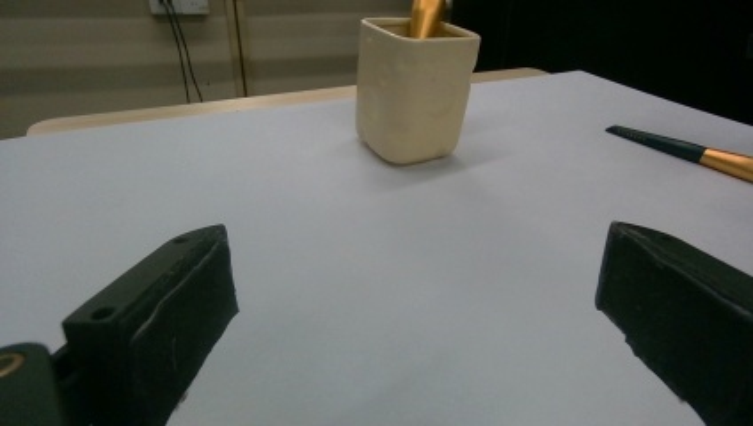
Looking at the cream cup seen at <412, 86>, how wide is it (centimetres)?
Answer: 9.5 cm
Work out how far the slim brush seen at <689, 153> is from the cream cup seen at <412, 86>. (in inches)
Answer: 12.6 in
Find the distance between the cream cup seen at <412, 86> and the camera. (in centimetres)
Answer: 29.7 cm
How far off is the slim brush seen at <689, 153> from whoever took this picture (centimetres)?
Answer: 40.2 cm
